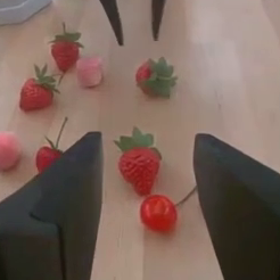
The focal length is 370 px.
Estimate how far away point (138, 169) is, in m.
0.278
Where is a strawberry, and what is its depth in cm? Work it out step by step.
Pixel: (140, 168)
Endpoints: (120, 169), (159, 154)
Span in the image = sqrt((159 - 120)**2 + (169 - 154)**2) = 42 px
Actual span ~ 3.3 cm
Depth = focal length * actual span / span in the image = 370 * 3.3 / 42 = 29.1 cm
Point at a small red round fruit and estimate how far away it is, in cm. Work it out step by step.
Pixel: (158, 213)
Endpoints: (162, 233), (164, 195)
Span in the image = sqrt((164 - 162)**2 + (233 - 195)**2) = 38 px
Actual span ~ 2.6 cm
Depth = focal length * actual span / span in the image = 370 * 2.6 / 38 = 25.3 cm
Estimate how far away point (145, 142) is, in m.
0.298
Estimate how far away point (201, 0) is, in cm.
49.5
